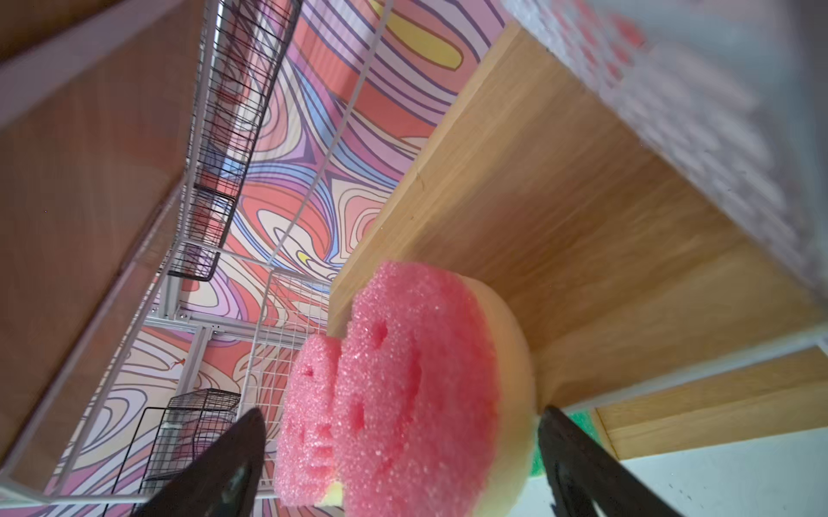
[request] how far left right up down to get on the overhanging pink sponge seen at [416, 385]
Report lengths in inches.
[reply] Slide 0.2 inches right and 0.1 inches up.
[request] How far ahead along the tool axis is the overhanging pink sponge seen at [416, 385] from the TCP (inches)?
[reply] Around 0.5 inches forward.
